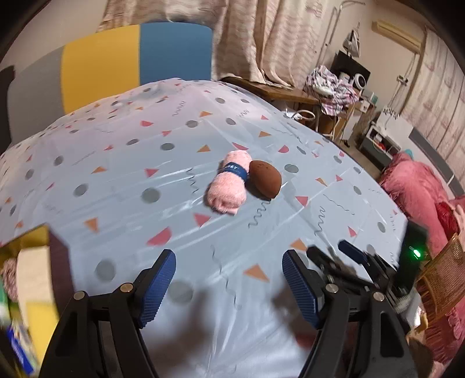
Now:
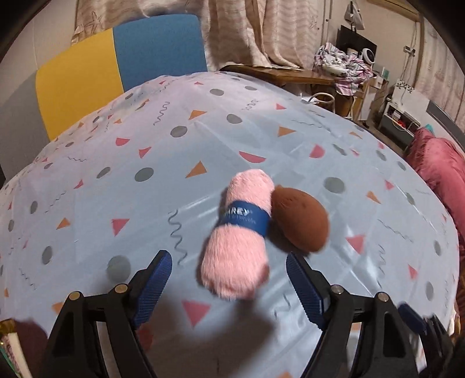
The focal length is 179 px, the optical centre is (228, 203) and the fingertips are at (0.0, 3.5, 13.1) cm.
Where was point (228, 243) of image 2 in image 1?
[225, 178]
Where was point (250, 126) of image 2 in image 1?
[240, 128]
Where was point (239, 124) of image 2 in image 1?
[233, 126]
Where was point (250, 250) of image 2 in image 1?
[237, 183]
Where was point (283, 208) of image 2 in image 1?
[256, 169]
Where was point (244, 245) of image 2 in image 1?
[234, 180]
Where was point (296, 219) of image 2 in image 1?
[262, 175]
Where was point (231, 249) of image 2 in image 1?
[227, 181]
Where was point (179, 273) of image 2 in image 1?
[193, 198]
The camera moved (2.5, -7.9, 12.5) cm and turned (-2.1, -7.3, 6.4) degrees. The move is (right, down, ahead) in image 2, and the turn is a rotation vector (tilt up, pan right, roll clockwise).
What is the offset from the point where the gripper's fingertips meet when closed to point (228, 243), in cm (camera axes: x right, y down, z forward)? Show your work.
Same point in image 1: (225, 178)
Lens distortion: small
Corrected for the turn = (225, 178) rotated by (2.1, 7.3, -6.4) degrees = (245, 170)
Disparity in y = 170 − 243 = -73 px
Pixels from centre = 170 − 203 = -33 px
Depth = (focal length × move down − pixels from centre × move ahead) ÷ disparity = (179 × (-7.9) − (-33) × 12.5) ÷ (-73) = (-1414.1 − (-412.5)) ÷ (-73) = -1001.6 ÷ (-73) = 13.7 cm
Right of the camera = (x − centre x) × depth ÷ focal length = (228 − 228) × 13.7 ÷ 179 = 0.0 cm
Down from the camera = (y − centre y) × depth ÷ focal length = (243 − 203) × 13.7 ÷ 179 = 3.1 cm
From the fingertips = (right, down, depth) − fingertips = (0.0, 3.1, 13.7) − (0.0, 3.5, 13.1) = (0.0, -0.4, 0.6) cm
Would closing now pinch that exact spot? maybe
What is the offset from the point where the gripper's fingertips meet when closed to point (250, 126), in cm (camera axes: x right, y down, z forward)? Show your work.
Same point in image 1: (240, 128)
Lens distortion: small
Corrected for the turn = (240, 128) rotated by (2.1, 7.3, -6.4) degrees = (254, 117)
Disparity in y = 117 − 126 = -9 px, too small to triangulate
Estimated depth ≈ 28.4 cm
Right of the camera ≈ 3.7 cm
Down from the camera ≈ -13.0 cm
From the fingertips = (right, down, depth) − fingertips = (3.7, -13.0, 28.4) − (0.0, 3.5, 13.1) = (3.7, -16.5, 15.3) cm
Would closing now pinch that exact spot? no
